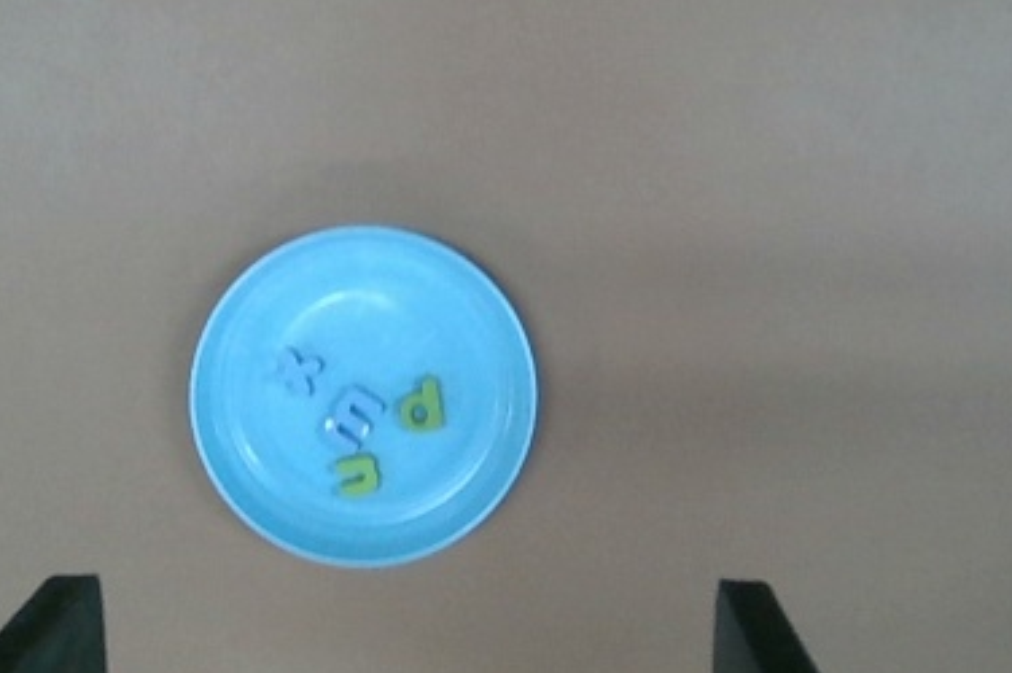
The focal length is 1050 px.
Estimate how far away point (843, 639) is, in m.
0.662
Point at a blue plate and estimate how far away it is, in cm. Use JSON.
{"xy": [367, 370], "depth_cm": 62.3}
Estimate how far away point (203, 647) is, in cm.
63.6
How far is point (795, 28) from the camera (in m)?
0.629
